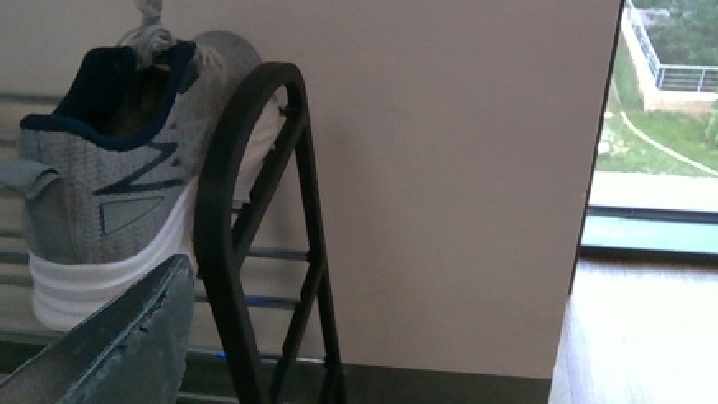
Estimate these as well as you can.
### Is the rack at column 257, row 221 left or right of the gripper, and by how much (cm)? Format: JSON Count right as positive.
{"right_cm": -10.2}

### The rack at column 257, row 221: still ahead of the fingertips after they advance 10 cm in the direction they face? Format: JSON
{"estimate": true}

